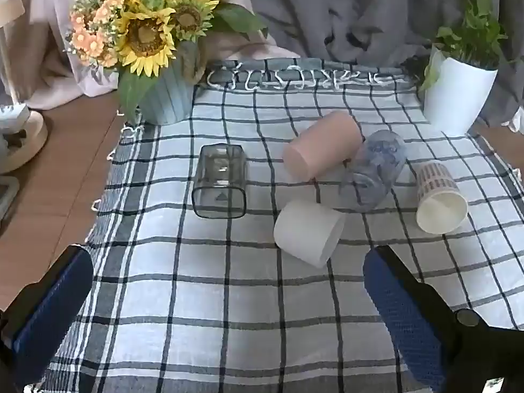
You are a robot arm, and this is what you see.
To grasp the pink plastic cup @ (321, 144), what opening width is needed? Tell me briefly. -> My estimate is 6.8 cm.
